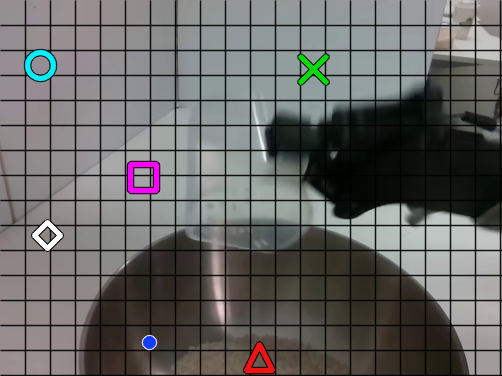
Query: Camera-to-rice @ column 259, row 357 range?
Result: 36.7 centimetres, roughly.
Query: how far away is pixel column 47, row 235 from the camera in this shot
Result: It's about 49.2 centimetres away.
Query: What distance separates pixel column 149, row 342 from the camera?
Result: The depth is 33.9 centimetres.
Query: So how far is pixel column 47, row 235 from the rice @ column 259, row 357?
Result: Approximately 25.9 centimetres.
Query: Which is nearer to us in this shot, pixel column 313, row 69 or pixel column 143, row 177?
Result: Looks like pixel column 143, row 177.
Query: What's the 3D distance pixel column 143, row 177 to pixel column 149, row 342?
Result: It comes to 30.3 centimetres.
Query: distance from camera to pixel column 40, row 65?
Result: Looks like 49.1 centimetres.
